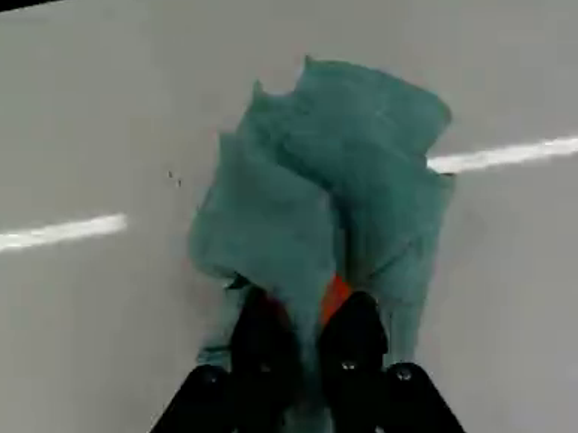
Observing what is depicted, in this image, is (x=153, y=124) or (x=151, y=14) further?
(x=151, y=14)

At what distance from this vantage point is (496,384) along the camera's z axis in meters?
0.188

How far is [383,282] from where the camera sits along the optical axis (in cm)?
14.7

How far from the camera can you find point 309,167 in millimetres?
148

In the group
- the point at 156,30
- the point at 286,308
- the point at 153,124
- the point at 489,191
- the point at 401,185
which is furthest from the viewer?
the point at 156,30

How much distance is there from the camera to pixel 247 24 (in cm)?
26.5

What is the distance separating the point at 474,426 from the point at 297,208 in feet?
0.517

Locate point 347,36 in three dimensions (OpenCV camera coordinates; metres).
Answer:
(0.043, -0.130, 0.258)

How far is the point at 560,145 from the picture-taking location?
0.226 m

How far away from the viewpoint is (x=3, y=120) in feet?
0.822

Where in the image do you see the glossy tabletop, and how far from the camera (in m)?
[12,362], 0.204 m

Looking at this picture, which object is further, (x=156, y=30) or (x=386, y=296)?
(x=156, y=30)

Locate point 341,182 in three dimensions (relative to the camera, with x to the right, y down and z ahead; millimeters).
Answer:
(22, -14, 147)

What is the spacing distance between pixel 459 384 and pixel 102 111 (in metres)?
0.281

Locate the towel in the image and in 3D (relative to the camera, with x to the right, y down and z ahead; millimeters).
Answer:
(354, 159), at (28, -24, 147)

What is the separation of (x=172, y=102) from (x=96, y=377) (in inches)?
6.93

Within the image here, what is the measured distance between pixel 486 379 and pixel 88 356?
22.2 centimetres

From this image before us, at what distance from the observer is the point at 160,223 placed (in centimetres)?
22.5

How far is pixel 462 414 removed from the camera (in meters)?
0.185
